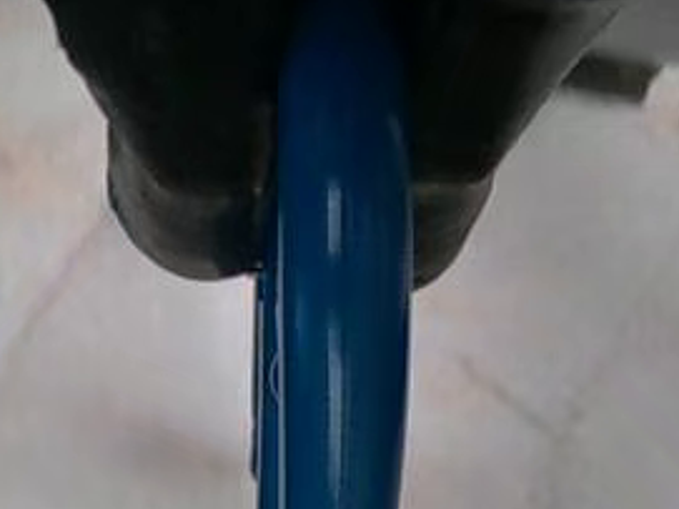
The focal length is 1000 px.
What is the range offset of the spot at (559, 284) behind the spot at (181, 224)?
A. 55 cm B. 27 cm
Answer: A.
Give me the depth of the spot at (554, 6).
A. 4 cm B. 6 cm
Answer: B.
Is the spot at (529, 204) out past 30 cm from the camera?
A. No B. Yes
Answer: B.
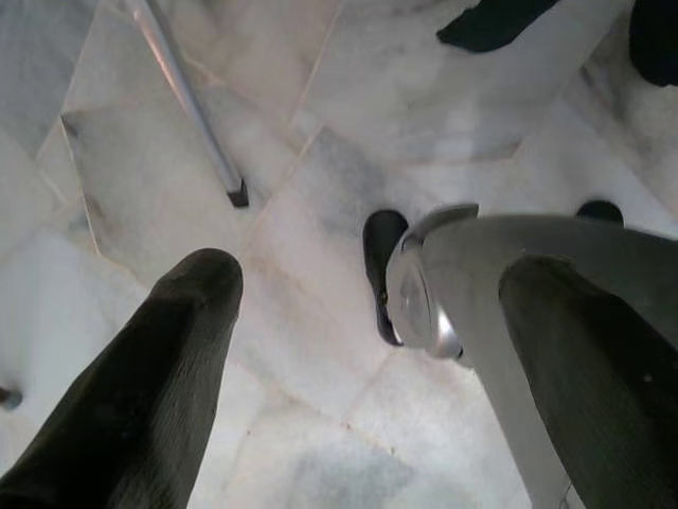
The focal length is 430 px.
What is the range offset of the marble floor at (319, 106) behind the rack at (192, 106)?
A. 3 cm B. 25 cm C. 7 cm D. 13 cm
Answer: D.
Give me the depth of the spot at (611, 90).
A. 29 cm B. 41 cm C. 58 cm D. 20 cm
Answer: C.
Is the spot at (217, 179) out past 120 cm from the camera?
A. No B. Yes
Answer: A.
